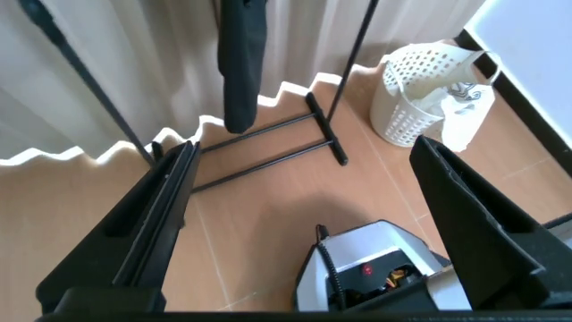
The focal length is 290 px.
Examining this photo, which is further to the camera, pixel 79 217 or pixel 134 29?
pixel 79 217

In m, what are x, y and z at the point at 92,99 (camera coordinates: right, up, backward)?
(-0.664, 0.216, -1.029)

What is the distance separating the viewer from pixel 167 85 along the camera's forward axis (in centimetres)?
109.1

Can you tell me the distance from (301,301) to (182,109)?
0.881m

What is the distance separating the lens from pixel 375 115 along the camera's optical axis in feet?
4.423

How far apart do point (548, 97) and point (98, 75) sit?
6.244 ft

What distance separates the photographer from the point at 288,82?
1.470 meters

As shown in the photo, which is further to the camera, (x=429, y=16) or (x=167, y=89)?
(x=429, y=16)

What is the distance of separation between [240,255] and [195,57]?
757mm

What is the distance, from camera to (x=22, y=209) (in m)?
1.181

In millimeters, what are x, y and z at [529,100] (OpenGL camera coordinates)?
(1243, 303, -1457)

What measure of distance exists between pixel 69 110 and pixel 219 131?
0.580 metres

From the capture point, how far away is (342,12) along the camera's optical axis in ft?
3.865

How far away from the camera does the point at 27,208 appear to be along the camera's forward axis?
1184 millimetres

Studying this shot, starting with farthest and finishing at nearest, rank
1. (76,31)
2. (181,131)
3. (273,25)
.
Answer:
1. (181,131)
2. (273,25)
3. (76,31)

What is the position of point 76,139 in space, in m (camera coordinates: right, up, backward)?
(-0.802, 0.083, -1.144)

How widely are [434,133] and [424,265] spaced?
1.784 ft

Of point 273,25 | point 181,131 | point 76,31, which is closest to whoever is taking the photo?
point 76,31

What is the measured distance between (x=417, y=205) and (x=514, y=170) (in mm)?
547

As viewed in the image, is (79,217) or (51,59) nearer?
(51,59)

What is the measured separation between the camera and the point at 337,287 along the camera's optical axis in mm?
858

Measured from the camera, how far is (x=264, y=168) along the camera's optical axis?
4.313 feet

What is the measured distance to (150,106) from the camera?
1191 mm
